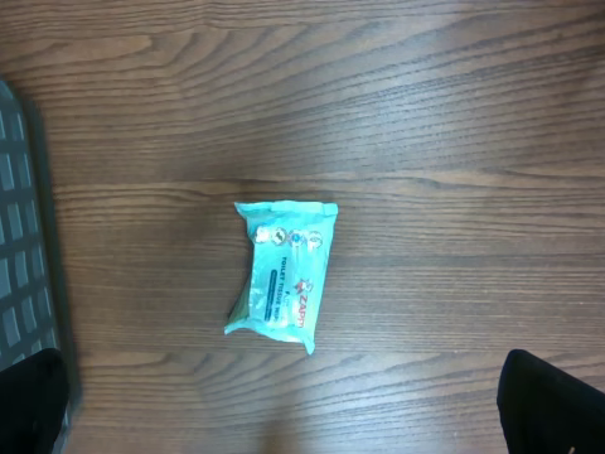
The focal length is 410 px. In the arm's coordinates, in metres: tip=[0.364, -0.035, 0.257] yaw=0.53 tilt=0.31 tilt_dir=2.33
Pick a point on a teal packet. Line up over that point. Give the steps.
Teal packet: at (290, 226)
Going straight down, the gripper lands at: (298, 221)
Error right in the picture ≈ -0.006 m
Error up in the picture ≈ -0.005 m
Picture right, in the arm's axes = (cos(yaw), sin(yaw)) = (cos(0.53), sin(0.53)) = (0.863, 0.506)
Picture up, in the arm's axes = (-sin(yaw), cos(yaw)) = (-0.506, 0.863)
Move = error right × picture right + error up × picture up = -0.006 × (0.863, 0.506) + (-0.005) × (-0.506, 0.863) = (-0.003, -0.007) m
Goal = tip + move = (0.364, -0.035) + (-0.003, -0.007) = (0.361, -0.042) m
Distance to move = √((-0.003)² + (-0.007)²) = 0.008 m
Lined up already (within 0.02 m)? 0.008 < 0.02, so yes
